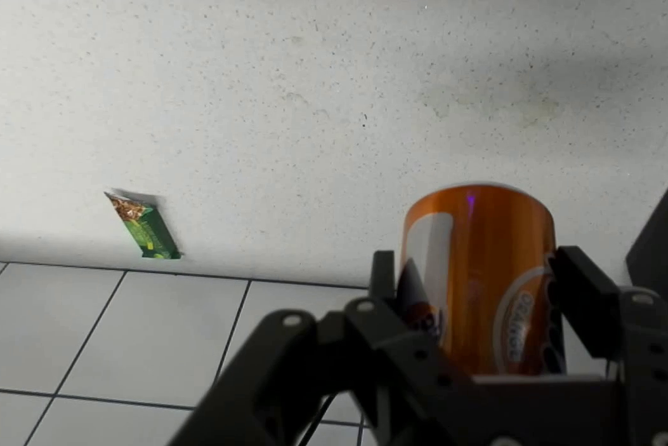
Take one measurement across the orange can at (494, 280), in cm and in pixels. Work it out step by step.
True size ≈ 4.3 cm
Opposite edges: (422, 285), (553, 276)
Size in the image = √((553 - 422)² + (285 - 276)²) = 131 px
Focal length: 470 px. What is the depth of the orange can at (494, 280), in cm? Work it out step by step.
Distance = focal length · true size / size in the image = 470 · 4.3 / 131 = 15.4 cm
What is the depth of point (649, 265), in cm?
52.2
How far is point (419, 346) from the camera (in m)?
0.099
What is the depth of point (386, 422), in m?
0.106
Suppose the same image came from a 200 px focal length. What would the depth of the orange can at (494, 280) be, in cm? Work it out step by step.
Distance = focal length · true size / size in the image = 200 · 4.3 / 131 = 6.6 cm
